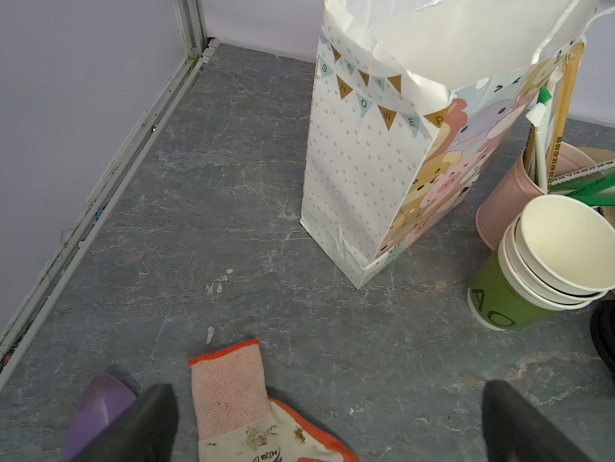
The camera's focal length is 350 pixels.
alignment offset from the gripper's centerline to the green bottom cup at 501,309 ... 18.6 centimeters right / 15.9 centimeters down.
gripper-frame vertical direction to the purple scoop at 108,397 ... Down.
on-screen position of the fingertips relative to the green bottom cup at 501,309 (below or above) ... Below.
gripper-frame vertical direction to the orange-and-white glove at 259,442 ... Down.
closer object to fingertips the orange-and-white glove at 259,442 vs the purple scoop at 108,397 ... The orange-and-white glove.
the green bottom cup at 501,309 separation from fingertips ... 32.2 centimeters.
